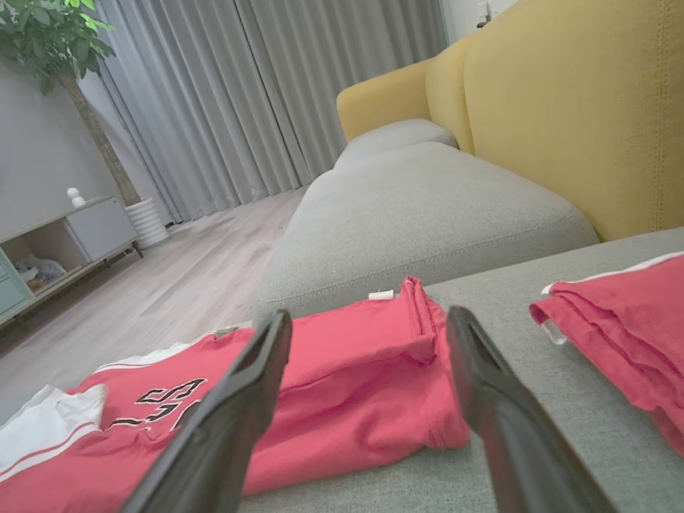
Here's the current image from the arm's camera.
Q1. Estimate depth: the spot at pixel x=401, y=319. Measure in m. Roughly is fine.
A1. Around 0.33 m

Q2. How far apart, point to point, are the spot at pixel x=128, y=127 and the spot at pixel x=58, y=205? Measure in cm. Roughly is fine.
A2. Around 124 cm

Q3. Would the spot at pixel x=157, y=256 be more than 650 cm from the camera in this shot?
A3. No

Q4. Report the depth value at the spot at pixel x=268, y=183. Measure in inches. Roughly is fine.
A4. Around 148 in

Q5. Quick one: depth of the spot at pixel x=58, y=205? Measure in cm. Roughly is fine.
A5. Around 276 cm

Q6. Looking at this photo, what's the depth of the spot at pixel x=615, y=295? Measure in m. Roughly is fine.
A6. Around 0.21 m

